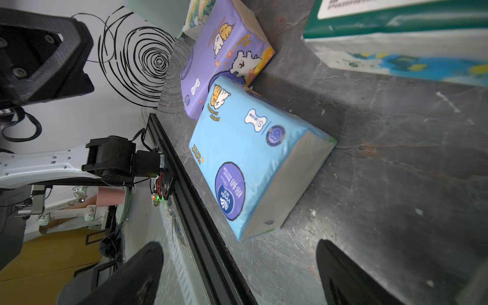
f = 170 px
true length of the light blue pack = 13.5 centimeters
